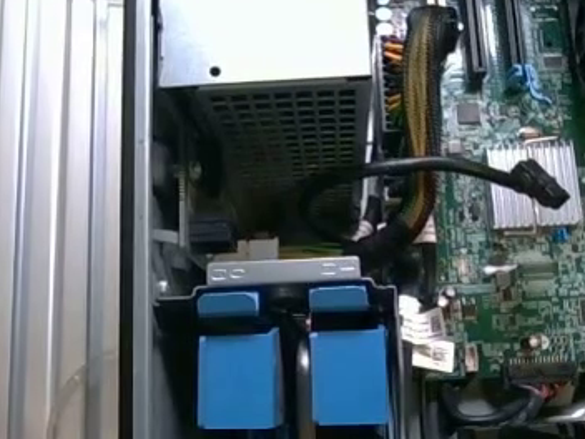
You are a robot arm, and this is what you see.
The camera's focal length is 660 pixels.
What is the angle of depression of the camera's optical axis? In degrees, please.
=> ~73 deg.
